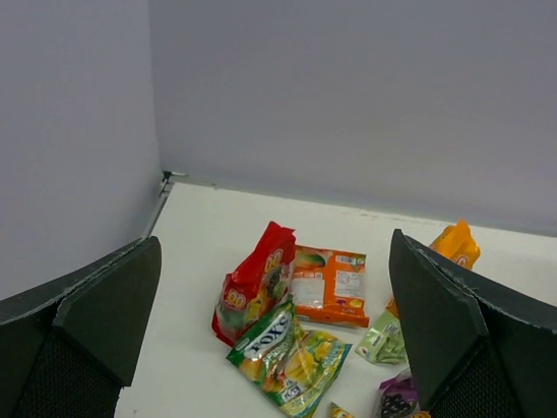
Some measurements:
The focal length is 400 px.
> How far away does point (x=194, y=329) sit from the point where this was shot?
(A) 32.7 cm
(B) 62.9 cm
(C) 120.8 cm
(B)
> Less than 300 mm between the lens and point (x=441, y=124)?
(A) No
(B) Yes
(A)
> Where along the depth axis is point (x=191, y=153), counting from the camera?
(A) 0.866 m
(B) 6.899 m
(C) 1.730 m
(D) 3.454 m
(A)
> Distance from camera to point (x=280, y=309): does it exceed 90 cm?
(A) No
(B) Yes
(A)
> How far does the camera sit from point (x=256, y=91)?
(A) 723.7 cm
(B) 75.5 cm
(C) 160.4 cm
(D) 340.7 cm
(B)
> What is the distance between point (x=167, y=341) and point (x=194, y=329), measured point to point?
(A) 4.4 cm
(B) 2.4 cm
(A)
